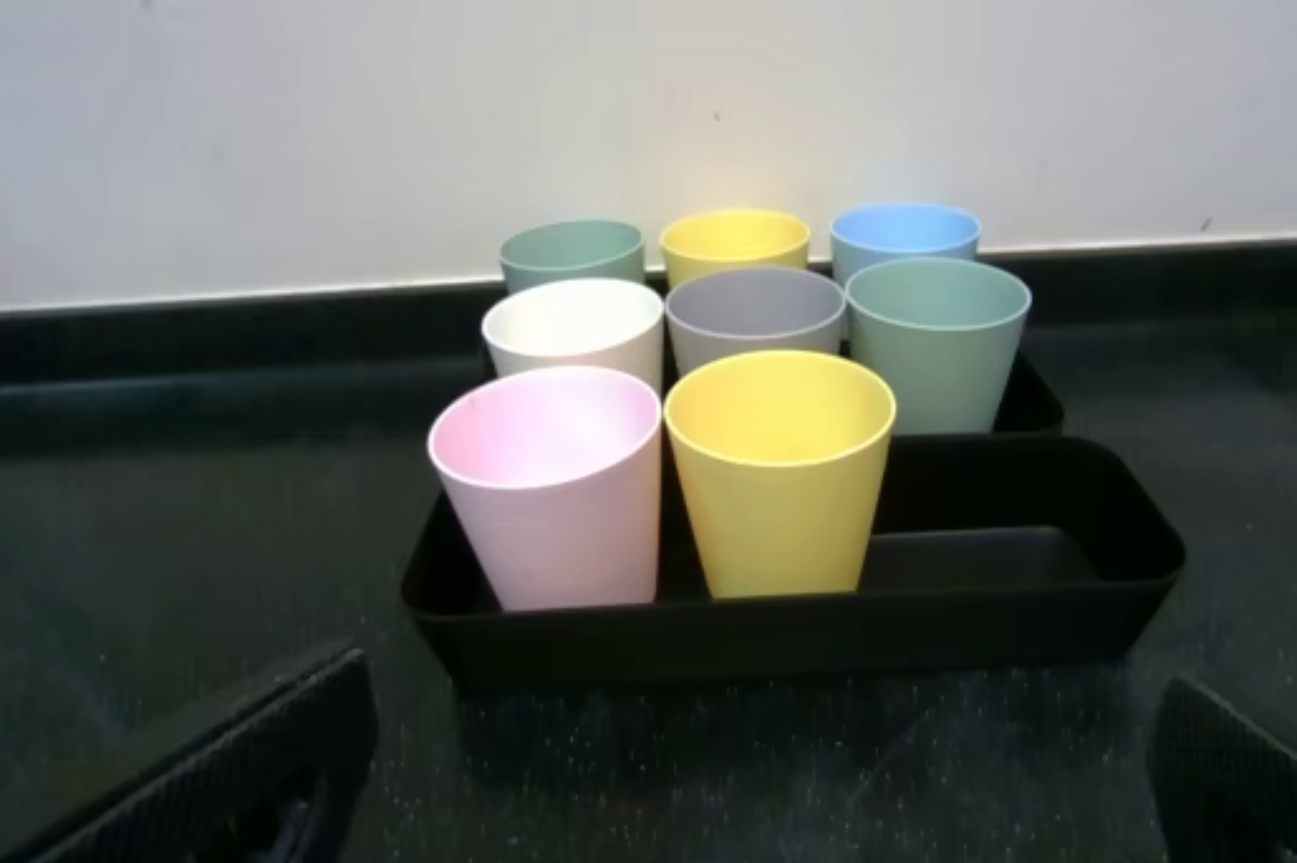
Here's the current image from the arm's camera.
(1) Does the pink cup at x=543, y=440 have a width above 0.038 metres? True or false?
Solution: true
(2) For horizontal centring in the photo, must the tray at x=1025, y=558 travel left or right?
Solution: left
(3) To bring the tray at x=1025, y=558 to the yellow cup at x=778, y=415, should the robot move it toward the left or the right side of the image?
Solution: left
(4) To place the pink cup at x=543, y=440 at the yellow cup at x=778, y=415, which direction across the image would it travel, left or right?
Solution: right
